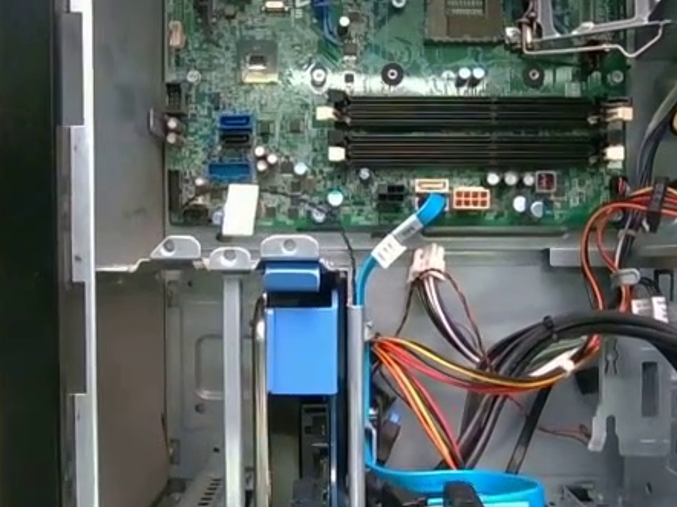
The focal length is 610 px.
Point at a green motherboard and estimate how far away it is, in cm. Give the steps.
Position in the image: (349, 77)
Edge pixels: (167, 64), (625, 64)
Apparent span = 625 − 167 = 458 px
True span ≈ 24.3 cm
Depth = focal length × true span / apparent span = 610 × 24.3 / 458 = 32.4 cm
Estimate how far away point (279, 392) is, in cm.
18.3
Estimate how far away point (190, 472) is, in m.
0.337
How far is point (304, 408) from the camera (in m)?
0.187
